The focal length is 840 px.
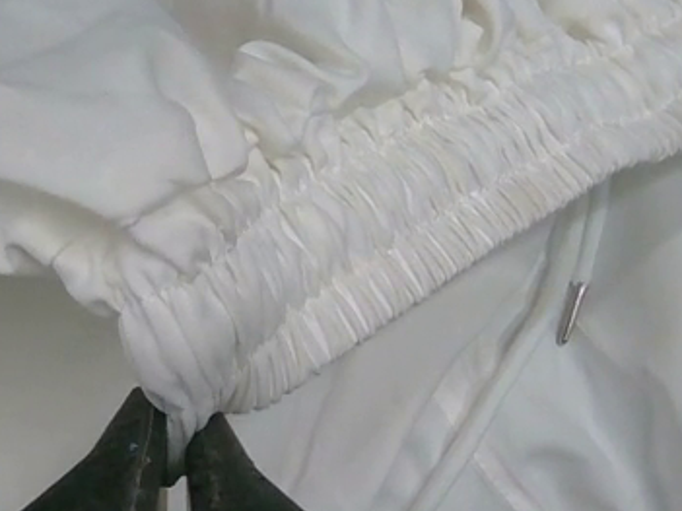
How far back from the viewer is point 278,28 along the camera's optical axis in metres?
0.183

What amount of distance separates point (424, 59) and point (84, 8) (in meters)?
0.072

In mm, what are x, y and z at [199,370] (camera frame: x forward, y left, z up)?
(138, 24, -19)

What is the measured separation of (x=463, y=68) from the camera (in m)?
0.194

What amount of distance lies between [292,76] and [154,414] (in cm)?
7.7

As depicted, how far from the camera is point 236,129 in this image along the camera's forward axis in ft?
0.519

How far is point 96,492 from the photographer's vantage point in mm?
92

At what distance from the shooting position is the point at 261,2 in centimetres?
18.7

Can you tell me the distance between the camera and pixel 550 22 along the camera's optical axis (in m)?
0.207

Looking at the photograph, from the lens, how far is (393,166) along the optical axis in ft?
0.581

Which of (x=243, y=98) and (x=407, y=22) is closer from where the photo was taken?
(x=243, y=98)

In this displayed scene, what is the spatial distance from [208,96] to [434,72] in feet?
0.179

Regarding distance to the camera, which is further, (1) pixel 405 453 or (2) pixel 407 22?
(1) pixel 405 453

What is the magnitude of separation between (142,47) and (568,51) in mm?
100

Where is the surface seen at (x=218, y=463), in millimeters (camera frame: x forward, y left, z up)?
(104, 16, -26)

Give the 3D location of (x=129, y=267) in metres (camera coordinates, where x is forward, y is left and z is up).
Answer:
(0.141, 0.036, -0.002)

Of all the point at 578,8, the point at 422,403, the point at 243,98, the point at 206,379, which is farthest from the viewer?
the point at 422,403

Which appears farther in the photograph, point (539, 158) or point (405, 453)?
point (405, 453)

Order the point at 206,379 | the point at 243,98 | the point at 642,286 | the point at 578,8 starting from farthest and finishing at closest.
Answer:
the point at 642,286 > the point at 578,8 > the point at 243,98 > the point at 206,379

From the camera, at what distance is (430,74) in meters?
0.188

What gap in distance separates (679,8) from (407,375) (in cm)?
11.5

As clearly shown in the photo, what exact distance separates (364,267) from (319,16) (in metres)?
0.054

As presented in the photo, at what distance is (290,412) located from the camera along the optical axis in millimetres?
246
